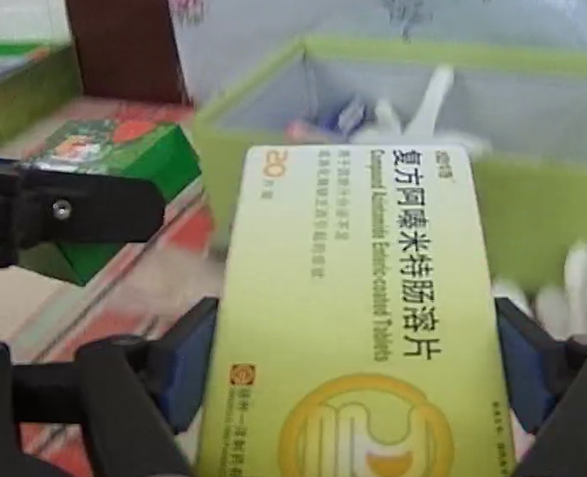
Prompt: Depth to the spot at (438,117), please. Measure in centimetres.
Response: It's 46.0 centimetres away.

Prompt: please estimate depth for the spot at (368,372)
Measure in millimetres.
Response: 121 millimetres, roughly.

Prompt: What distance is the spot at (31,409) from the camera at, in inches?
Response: Roughly 3.4 inches.

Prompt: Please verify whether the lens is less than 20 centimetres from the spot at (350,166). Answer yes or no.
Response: yes

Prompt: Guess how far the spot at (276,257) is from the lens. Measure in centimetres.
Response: The camera is 14.1 centimetres from the spot at (276,257).

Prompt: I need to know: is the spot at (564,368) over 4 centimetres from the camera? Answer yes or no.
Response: yes

